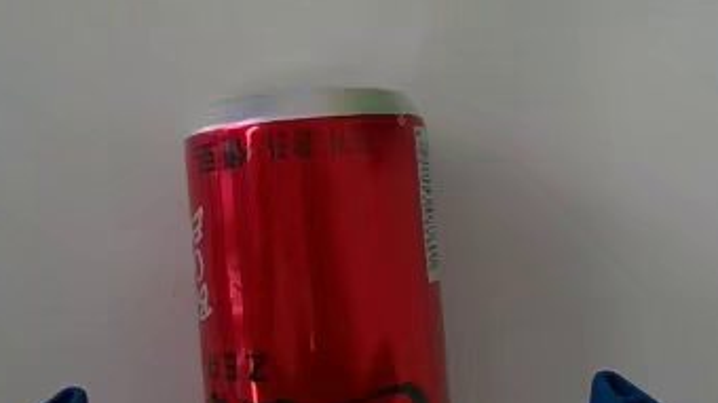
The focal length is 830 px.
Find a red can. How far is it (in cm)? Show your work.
Location: (317, 258)
Opposite edges: (205, 377), (445, 359)
Span in pixels = sqrt((445 - 205)^2 + (377 - 359)^2) = 241 px
Physical span: about 4.9 cm
Distance = focal length * physical span / span in pixels = 830 * 4.9 / 241 = 16.9 cm
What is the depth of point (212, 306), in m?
0.164
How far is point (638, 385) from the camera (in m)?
0.205
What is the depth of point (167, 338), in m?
0.209
